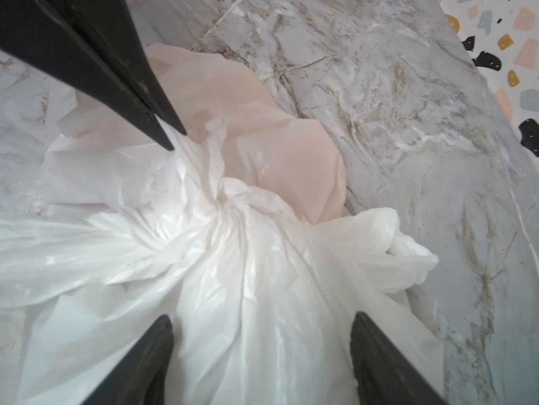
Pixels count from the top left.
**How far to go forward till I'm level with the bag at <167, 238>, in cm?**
Approximately 4.1 cm.

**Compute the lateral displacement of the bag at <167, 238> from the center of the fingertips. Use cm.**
Left by 4.5 cm.

